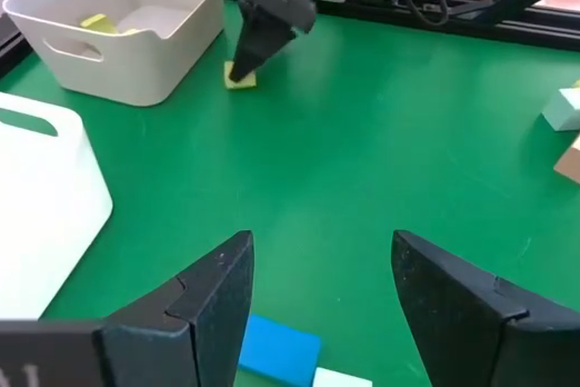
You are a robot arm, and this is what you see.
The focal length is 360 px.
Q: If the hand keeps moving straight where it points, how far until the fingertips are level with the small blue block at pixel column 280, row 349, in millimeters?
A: 70 millimeters
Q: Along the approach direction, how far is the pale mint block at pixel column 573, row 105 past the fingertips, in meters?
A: 0.244 meters
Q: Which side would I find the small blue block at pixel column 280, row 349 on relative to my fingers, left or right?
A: Left
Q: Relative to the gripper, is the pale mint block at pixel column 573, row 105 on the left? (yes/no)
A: No
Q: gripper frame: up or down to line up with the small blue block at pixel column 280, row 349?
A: Down
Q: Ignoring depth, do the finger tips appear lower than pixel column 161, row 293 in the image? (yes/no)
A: No
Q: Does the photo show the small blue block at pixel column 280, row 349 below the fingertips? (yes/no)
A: Yes
